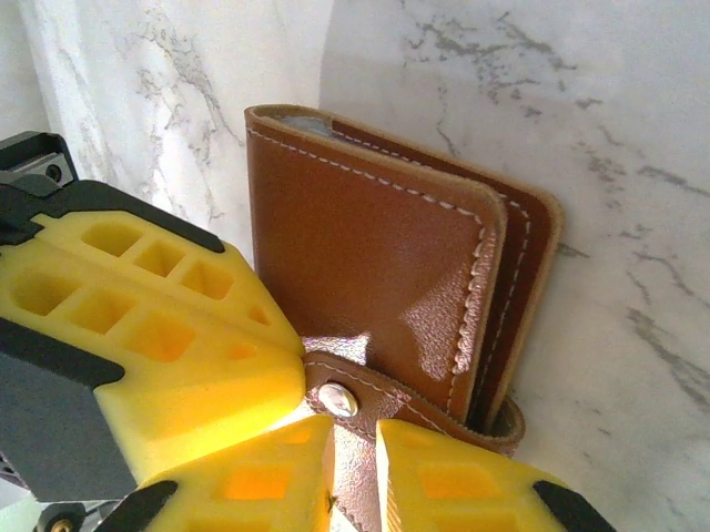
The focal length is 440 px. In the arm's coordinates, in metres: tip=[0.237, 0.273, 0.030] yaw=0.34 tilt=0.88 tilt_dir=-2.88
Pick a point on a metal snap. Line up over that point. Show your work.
Metal snap: pixel (338, 400)
Spot straight below the gripper: (362, 435)
Offset right in the image ≈ -0.005 m
Offset up in the image ≈ 0.007 m
Image right, in the arm's axes = (cos(yaw), sin(yaw)) = (cos(0.34), sin(0.34)) = (0.943, 0.333)
Image up, in the arm's axes = (-sin(yaw), cos(yaw)) = (-0.333, 0.943)
Move = offset right * image right + offset up * image up = -0.005 * (0.943, 0.333) + 0.007 * (-0.333, 0.943) = (-0.007, 0.005) m
Goal = tip + move = (0.237, 0.273) + (-0.007, 0.005) = (0.230, 0.278) m
Distance to move = sqrt((-0.007)^2 + 0.005^2) = 0.009 m
Lined up to begin with (within 0.02 m)? 0.009 < 0.02, so yes
